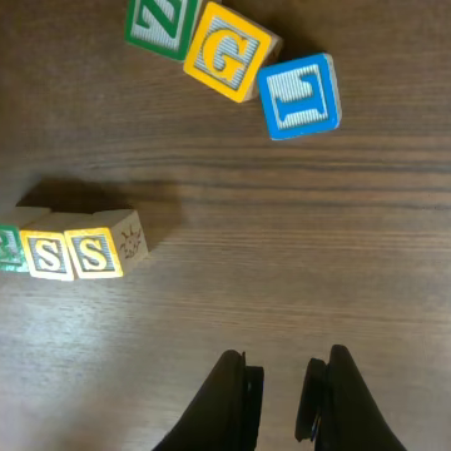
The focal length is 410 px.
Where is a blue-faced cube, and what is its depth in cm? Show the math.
Location: (300, 95)
Edges: (292, 60), (306, 134)
Span in pixels = √((306 - 292)² + (134 - 60)²) = 75 px
Physical span ≈ 3.0 cm
Distance from the camera = focal length × physical span / span in pixels = 410 × 3.0 / 75 = 16.4 cm
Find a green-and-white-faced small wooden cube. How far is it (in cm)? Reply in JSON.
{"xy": [163, 19], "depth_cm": 16.9}
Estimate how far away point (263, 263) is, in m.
0.237
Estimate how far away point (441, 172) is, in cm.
19.6
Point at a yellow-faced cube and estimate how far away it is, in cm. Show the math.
Location: (234, 45)
Edges: (194, 36), (258, 68)
Span in pixels = √((258 - 194)² + (68 - 36)²) = 72 px
Physical span ≈ 3.0 cm
Distance from the camera = focal length × physical span / span in pixels = 410 × 3.0 / 72 = 17.1 cm
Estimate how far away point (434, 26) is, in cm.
17.4
